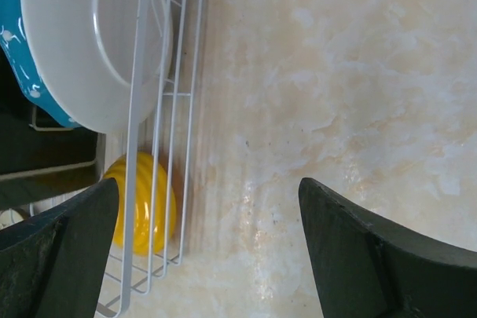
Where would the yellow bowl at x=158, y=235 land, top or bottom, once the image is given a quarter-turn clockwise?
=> Top.
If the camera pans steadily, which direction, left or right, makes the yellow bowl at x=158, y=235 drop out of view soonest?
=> Right.
